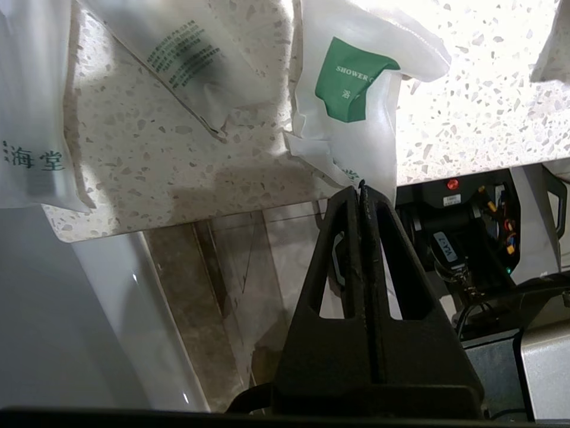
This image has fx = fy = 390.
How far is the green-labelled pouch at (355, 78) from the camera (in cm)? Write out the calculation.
Actual size ~ 2.6 cm
Endpoints: (340, 120), (366, 51)
Size in the image = sqrt((366 - 340)**2 + (120 - 51)**2) = 74 px
Depth = focal length * actual size / size in the image = 390 * 2.6 / 74 = 13.7 cm
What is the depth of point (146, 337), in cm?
50.7
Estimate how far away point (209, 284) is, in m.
0.529
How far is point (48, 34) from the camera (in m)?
0.144
